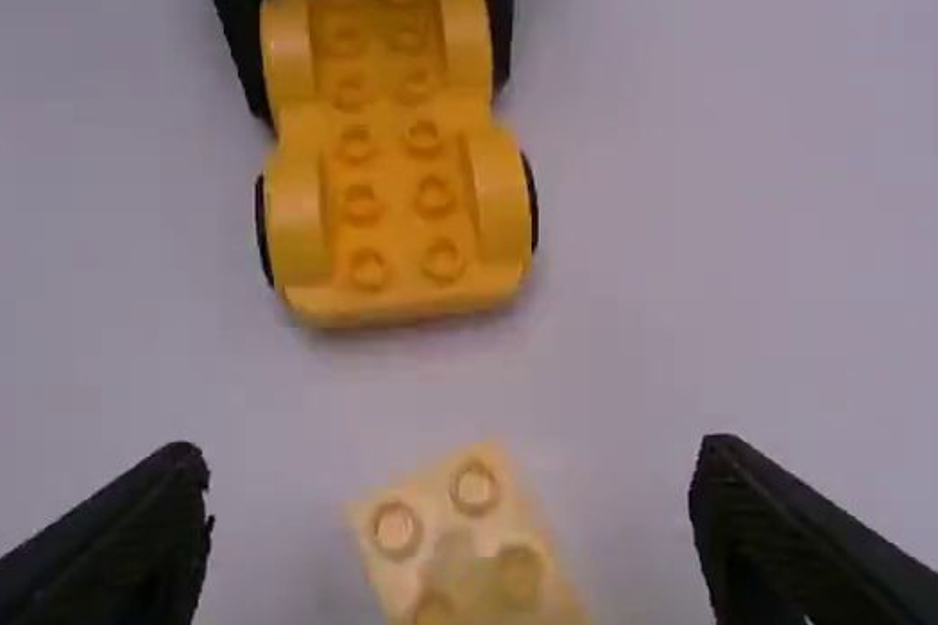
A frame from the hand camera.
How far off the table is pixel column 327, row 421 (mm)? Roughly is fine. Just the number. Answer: 0
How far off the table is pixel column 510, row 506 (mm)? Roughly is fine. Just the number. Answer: 16
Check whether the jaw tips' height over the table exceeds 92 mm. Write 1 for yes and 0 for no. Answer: 0.
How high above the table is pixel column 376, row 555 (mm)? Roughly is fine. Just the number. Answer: 18
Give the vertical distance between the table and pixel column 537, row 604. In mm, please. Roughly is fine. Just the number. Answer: 16
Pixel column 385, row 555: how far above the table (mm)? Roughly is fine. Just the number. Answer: 17
